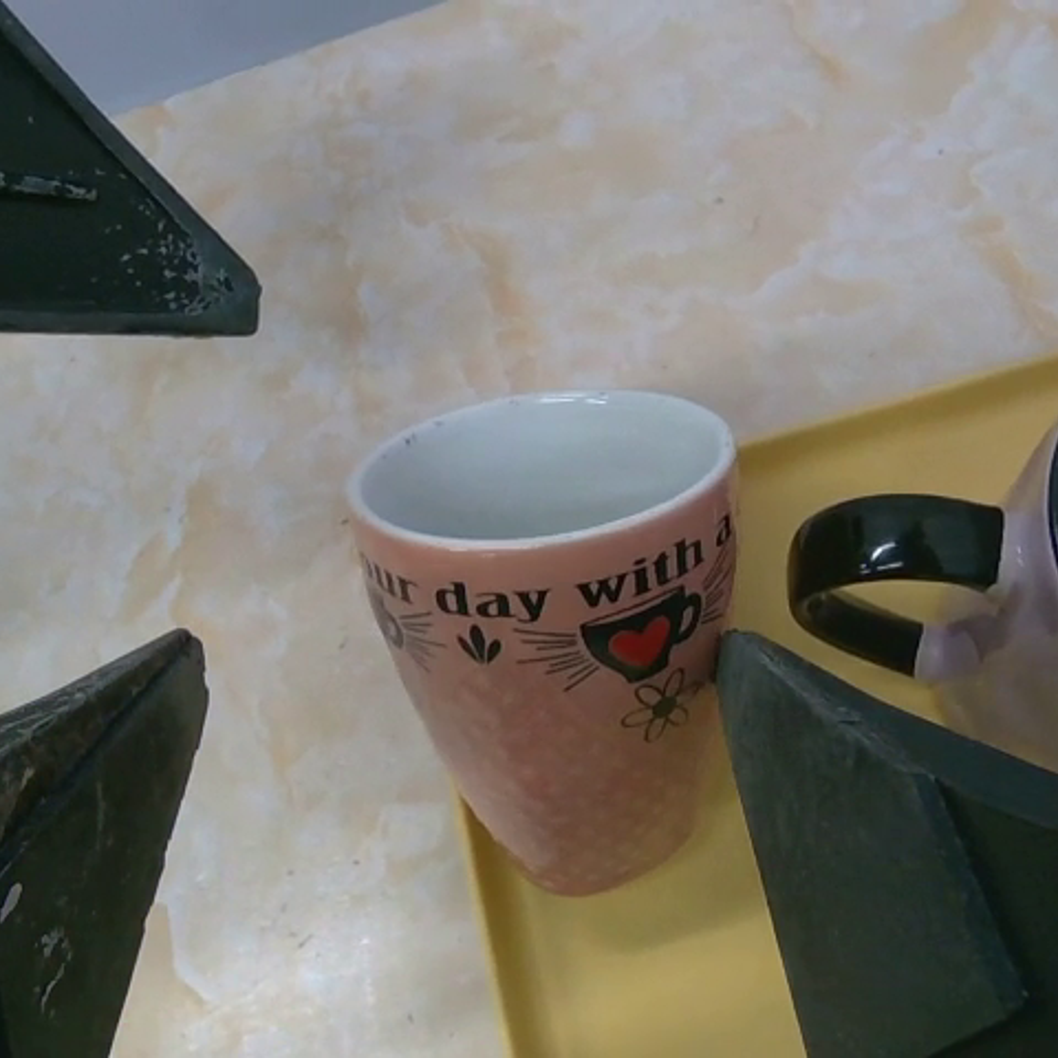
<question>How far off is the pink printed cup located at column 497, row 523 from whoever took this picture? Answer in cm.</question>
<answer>17.6 cm</answer>
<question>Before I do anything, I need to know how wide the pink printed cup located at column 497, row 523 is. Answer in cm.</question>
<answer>5.7 cm</answer>
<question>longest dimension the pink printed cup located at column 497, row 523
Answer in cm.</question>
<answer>10.0 cm</answer>
